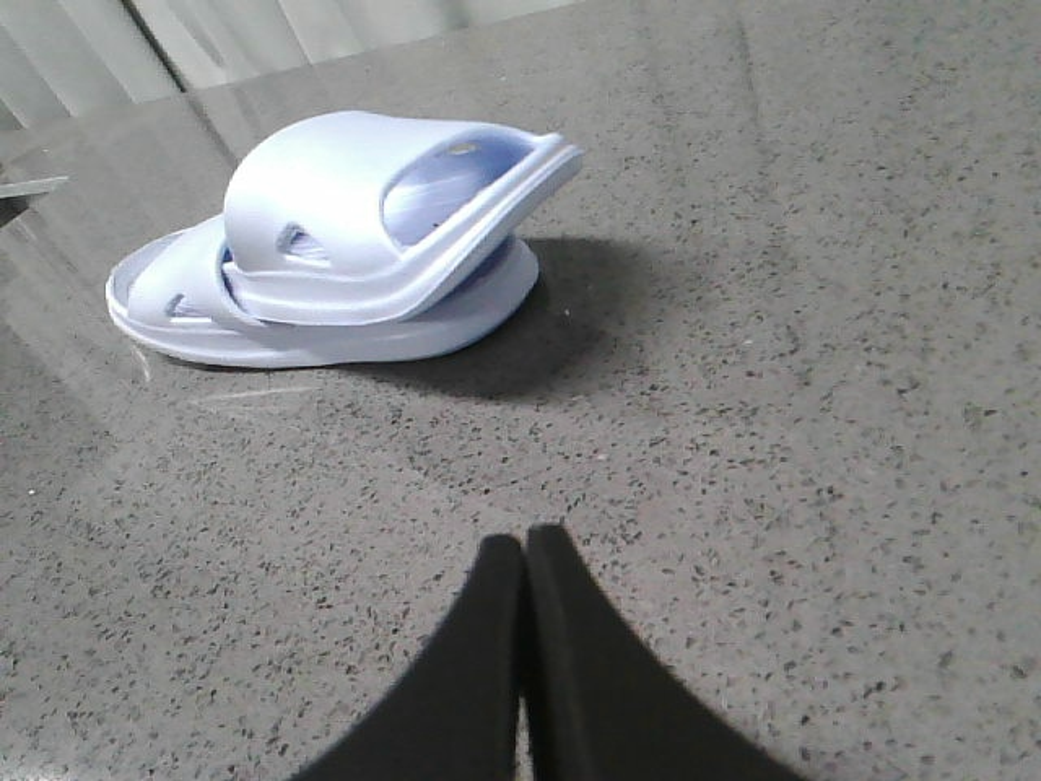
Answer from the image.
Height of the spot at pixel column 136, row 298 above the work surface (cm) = 4
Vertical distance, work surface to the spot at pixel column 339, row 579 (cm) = 0
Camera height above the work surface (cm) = 18
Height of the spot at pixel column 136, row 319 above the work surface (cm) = 3
